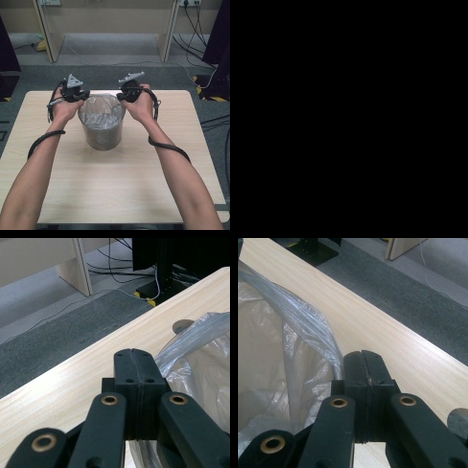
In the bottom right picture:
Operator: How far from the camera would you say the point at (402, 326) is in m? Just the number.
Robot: 0.344
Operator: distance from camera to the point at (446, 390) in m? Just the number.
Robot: 0.286
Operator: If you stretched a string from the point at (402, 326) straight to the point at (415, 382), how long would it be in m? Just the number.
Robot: 0.100
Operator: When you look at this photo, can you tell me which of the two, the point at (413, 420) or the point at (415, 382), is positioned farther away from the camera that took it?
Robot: point at (415, 382)
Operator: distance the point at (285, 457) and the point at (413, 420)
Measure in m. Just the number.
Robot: 0.036
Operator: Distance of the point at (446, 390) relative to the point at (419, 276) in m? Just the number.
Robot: 1.438
